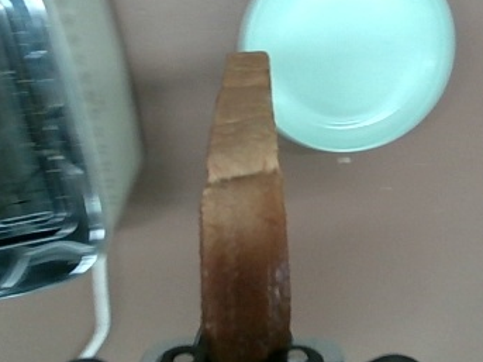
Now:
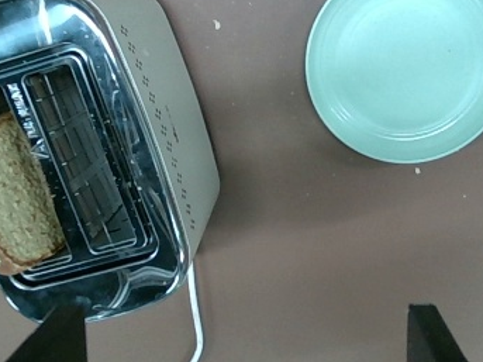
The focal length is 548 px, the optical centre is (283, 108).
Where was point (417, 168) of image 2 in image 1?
[346, 157]
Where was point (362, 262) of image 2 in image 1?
hidden
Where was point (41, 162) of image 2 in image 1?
out of view
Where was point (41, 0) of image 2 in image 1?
out of view
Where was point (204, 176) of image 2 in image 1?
[127, 149]
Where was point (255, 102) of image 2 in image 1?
[186, 75]
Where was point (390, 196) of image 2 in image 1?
[316, 183]
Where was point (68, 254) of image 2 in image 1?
out of view
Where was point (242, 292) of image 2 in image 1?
[155, 272]
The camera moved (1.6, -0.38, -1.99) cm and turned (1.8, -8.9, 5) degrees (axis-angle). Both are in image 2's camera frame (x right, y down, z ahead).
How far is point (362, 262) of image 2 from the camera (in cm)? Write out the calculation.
Same point in image 1: hidden, so can't triangulate
Depth by eye ≈ 59.5 cm
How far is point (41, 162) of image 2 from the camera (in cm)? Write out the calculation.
Same point in image 1: out of view, so can't triangulate
Depth by eye ≈ 38.2 cm
